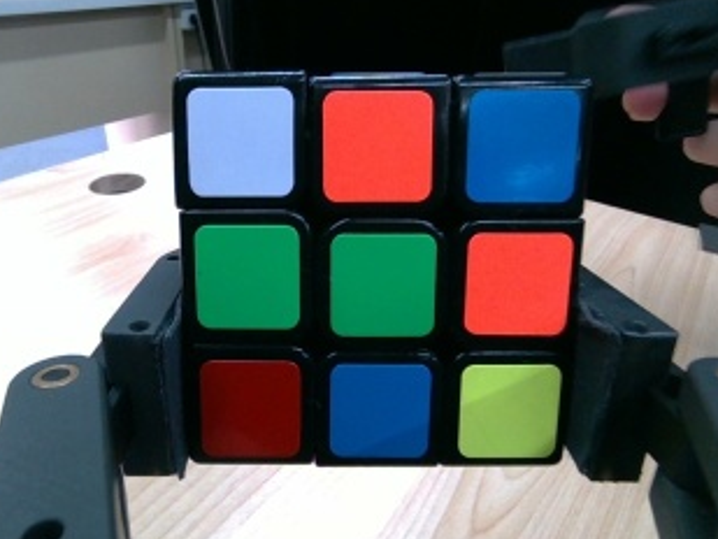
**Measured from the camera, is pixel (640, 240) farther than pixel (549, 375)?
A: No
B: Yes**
B

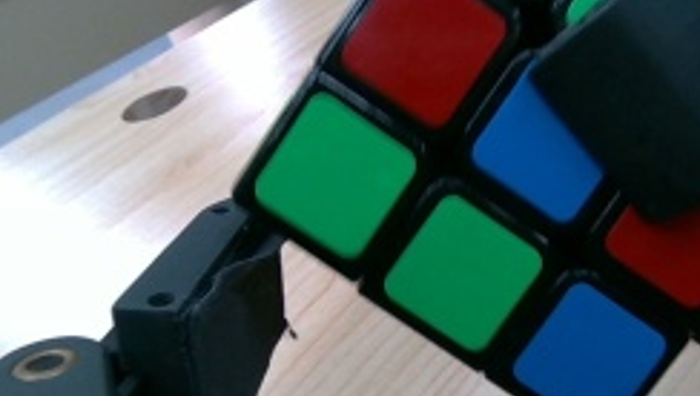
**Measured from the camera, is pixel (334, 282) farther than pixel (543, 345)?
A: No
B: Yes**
B

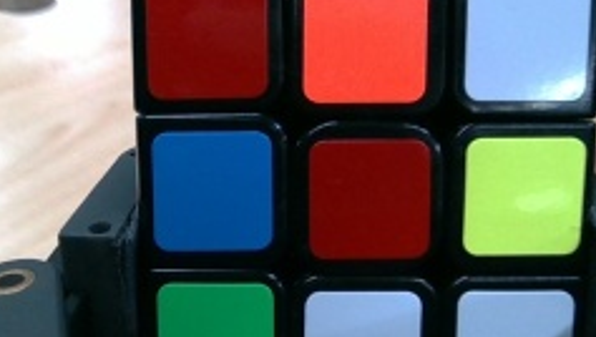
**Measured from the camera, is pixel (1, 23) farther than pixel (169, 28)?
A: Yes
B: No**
A

